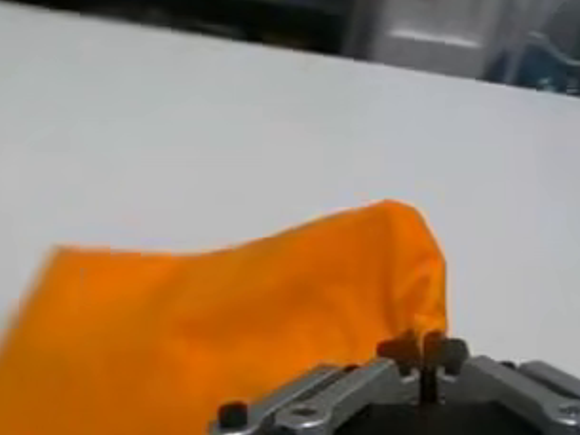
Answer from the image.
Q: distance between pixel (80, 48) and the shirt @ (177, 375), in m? ~0.404 m.
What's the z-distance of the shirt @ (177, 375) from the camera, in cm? ~30.1 cm.
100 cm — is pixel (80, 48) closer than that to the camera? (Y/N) Y.
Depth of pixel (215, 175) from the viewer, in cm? ~49.1 cm.
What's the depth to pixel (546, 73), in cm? ~169.3 cm.
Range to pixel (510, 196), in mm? ~516 mm.
